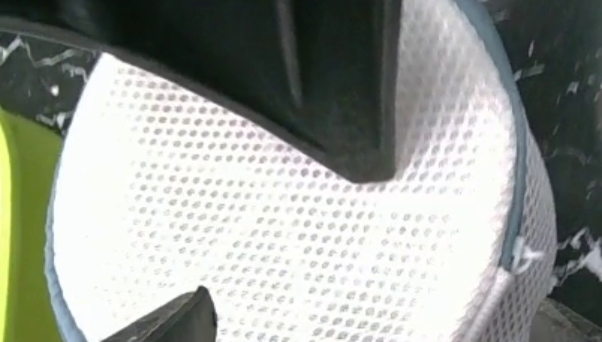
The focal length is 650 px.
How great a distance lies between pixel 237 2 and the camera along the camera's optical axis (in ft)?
0.47

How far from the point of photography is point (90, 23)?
0.13 metres

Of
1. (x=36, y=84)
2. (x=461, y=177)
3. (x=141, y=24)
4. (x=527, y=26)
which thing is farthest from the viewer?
(x=36, y=84)

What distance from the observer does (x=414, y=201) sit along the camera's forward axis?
0.565 ft

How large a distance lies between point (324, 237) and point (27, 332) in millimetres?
218

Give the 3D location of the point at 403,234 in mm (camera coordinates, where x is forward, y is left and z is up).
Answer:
(172, -28, -17)

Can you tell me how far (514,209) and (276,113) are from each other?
0.07 m

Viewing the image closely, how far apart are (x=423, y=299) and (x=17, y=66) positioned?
1.282 ft

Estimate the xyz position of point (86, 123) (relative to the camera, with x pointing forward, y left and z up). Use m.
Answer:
(0.232, 0.072, 0.015)

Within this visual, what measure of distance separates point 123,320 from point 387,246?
0.09 metres

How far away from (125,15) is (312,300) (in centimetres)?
8.7

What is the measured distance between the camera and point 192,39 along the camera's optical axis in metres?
0.15

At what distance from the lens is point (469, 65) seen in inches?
6.71

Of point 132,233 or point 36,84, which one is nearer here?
point 132,233

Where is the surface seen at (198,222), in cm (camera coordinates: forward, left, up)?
(20.5, 3.1, -1.6)

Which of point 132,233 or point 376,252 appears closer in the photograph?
point 376,252

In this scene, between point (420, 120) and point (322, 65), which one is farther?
point (420, 120)

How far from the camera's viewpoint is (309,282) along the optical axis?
0.18 meters

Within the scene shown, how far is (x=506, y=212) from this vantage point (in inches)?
6.36

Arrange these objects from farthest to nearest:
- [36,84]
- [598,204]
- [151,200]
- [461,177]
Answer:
1. [36,84]
2. [598,204]
3. [151,200]
4. [461,177]

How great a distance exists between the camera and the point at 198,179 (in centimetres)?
20.8

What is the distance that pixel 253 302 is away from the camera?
0.19 metres

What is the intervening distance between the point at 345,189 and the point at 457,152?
34 millimetres
